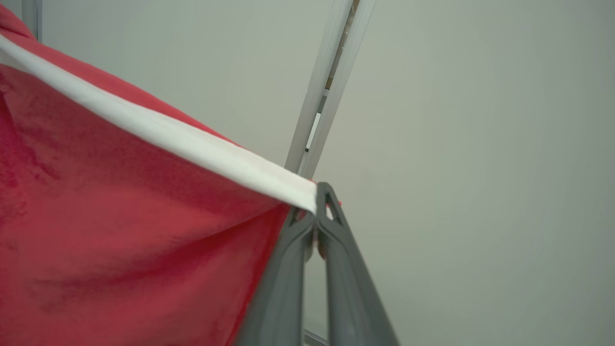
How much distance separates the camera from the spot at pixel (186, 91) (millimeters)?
It's roughly 640 mm from the lens.
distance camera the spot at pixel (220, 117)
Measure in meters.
Depth: 0.631 m.
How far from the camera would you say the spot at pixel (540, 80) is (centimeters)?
Roughly 43.3 cm.
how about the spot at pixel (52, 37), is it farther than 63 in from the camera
no
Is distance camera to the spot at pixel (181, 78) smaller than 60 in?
yes
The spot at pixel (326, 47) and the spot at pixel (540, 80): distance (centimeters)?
Around 42.6 cm.
